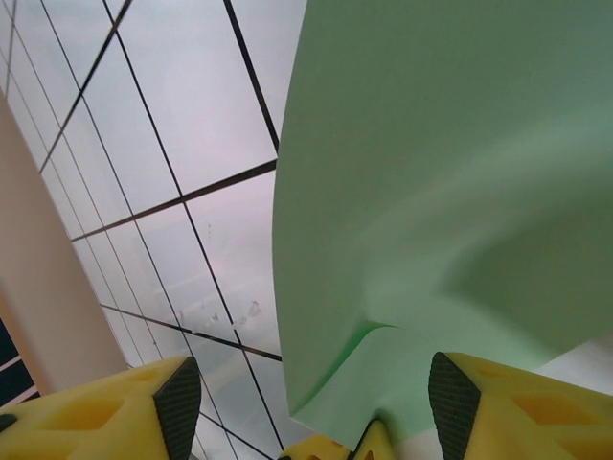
**Question:** Who's closer to the camera, point [182, 337] or point [540, 399]?
**Answer:** Point [540, 399]

**Question:** Order point [413, 287] and point [142, 195] by distance to the camera: which is closest?
**Answer:** Point [413, 287]

**Question:** Point [238, 243] closer than point [438, 327]? Return a boolean.
**Answer:** False

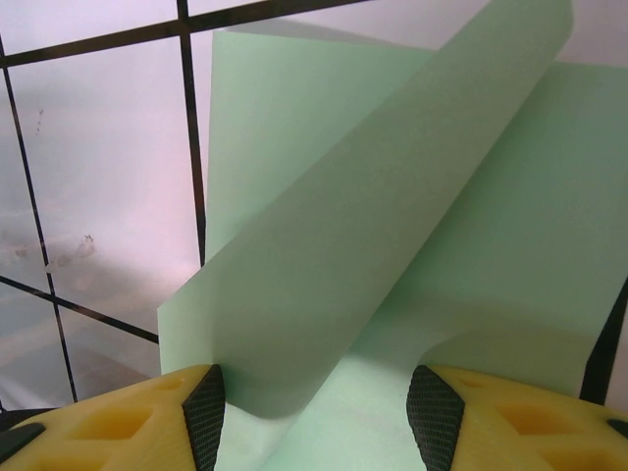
**Question:** Who's closer to the camera, point [277, 96] or point [570, 255]?
**Answer:** Point [570, 255]

**Question:** Order point [558, 346] and point [227, 95] by distance to the camera: which is closest?
**Answer:** Point [558, 346]

**Question:** Point [426, 201] closer than point [125, 195]? Return a boolean.
**Answer:** True

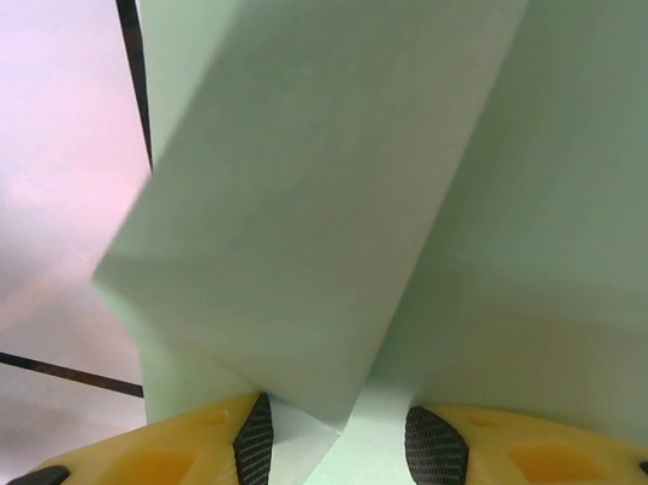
**Question:** Who's closer to the camera, point [617, 275] or point [193, 389]?
**Answer:** Point [617, 275]

**Question:** Order point [0, 458] and point [341, 450] by distance to the camera: which is closest?
**Answer:** Point [341, 450]

**Question:** Point [612, 441] closer than point [21, 270]? Return a boolean.
**Answer:** True

